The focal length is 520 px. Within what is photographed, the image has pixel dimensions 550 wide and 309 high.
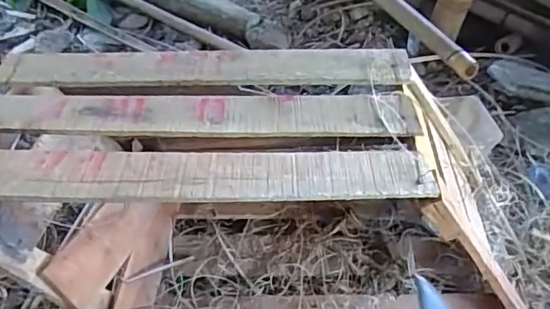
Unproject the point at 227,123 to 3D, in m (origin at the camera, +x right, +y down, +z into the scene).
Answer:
(-0.063, -0.040, 0.684)

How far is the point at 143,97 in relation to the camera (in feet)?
2.349

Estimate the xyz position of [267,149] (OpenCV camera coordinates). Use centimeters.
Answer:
(-0.9, -0.6, 63.5)

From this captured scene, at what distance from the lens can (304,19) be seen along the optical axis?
153.7 centimetres

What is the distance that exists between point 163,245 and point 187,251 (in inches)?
1.64

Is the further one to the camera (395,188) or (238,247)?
(238,247)

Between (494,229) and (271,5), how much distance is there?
0.997 m

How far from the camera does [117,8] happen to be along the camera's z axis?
5.241 ft

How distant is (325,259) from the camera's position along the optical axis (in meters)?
0.855

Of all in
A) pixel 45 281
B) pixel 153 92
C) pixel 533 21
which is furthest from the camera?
pixel 533 21

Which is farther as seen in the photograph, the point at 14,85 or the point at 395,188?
the point at 14,85

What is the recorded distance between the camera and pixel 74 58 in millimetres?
792

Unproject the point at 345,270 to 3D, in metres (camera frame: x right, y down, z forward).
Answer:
(0.114, 0.189, 0.839)

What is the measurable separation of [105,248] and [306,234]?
326 mm

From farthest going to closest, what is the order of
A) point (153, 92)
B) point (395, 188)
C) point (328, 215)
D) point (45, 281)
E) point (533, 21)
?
point (533, 21) → point (328, 215) → point (153, 92) → point (45, 281) → point (395, 188)

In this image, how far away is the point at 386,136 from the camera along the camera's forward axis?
0.663m

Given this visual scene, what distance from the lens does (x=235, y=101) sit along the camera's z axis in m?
0.715

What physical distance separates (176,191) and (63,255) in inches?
8.94

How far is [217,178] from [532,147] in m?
0.860

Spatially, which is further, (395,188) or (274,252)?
(274,252)

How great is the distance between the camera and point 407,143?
0.665 metres

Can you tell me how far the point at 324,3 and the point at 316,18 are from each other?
0.086m

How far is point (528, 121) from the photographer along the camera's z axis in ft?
3.983
